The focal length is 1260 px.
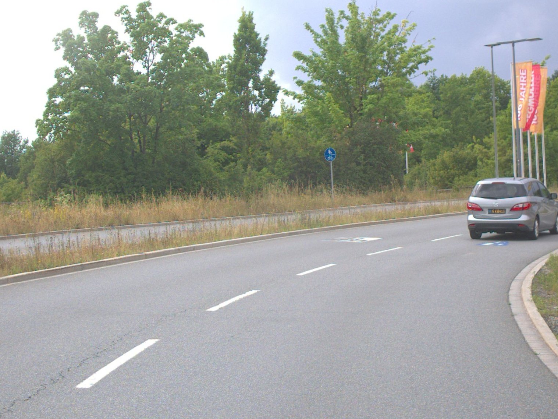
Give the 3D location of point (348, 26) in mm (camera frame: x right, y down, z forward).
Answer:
(3616, -9447, 65571)

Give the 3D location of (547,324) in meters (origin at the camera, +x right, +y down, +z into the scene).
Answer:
(2.99, 1.27, 14.09)

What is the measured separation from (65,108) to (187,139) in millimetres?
5484

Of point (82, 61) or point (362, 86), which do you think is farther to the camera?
point (362, 86)

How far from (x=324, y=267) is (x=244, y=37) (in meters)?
26.9

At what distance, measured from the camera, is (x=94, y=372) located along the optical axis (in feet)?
33.6

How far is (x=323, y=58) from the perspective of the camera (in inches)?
2514

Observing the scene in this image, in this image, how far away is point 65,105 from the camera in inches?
2110

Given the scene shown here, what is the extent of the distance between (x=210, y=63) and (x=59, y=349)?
40883 millimetres

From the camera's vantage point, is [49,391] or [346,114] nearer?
[49,391]

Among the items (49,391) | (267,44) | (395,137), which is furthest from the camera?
(395,137)

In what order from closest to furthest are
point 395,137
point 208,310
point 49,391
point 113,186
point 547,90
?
point 49,391 < point 208,310 < point 113,186 < point 395,137 < point 547,90

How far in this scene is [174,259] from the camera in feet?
79.5

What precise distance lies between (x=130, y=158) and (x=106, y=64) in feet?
17.4

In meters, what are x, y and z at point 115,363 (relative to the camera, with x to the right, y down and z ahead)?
(-1.40, 1.30, 10.77)

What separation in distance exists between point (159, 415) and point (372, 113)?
56.4 m

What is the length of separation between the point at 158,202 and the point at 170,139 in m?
9.17

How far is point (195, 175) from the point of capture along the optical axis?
54.2 metres

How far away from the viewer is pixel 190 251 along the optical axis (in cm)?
2652

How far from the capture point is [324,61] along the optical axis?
64.0 meters

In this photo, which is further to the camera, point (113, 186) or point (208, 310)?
point (113, 186)

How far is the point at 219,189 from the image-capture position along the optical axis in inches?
2167

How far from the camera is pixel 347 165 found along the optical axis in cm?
5996
